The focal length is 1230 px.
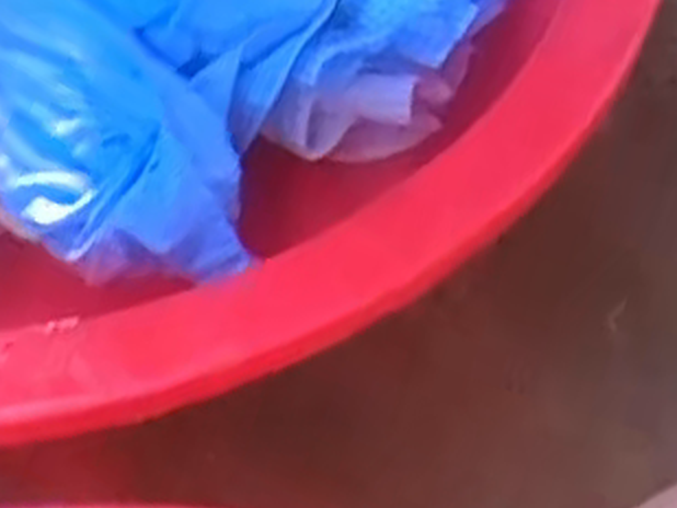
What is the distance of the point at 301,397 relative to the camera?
2.083ft

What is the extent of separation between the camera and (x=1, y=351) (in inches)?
18.90

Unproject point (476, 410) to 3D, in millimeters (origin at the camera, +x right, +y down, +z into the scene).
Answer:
(71, 81, 655)

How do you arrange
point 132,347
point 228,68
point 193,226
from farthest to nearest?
1. point 228,68
2. point 193,226
3. point 132,347

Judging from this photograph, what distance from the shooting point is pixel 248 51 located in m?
0.649

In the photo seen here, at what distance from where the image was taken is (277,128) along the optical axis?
66.3 cm

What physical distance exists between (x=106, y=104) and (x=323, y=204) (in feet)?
0.467

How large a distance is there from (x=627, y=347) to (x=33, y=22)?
366 mm

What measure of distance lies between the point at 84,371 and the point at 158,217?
0.383 feet

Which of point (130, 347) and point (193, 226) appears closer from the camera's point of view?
point (130, 347)

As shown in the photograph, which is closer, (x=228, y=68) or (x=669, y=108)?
(x=228, y=68)

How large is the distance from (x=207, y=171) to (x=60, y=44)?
4.26 inches

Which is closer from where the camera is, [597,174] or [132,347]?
[132,347]

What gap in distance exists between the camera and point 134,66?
0.605 metres

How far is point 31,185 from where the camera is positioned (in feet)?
1.947

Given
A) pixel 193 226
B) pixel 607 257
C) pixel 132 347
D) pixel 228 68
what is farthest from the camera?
pixel 607 257

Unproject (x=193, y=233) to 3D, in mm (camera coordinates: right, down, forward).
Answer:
(-68, -10, 578)

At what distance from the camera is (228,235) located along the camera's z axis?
0.579 meters

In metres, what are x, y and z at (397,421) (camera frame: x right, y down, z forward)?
(0.030, 0.085, 0.637)

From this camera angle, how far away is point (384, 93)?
0.662 m

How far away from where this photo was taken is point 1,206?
591 mm

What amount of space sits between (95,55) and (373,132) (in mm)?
163

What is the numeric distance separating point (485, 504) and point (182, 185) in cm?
21.7
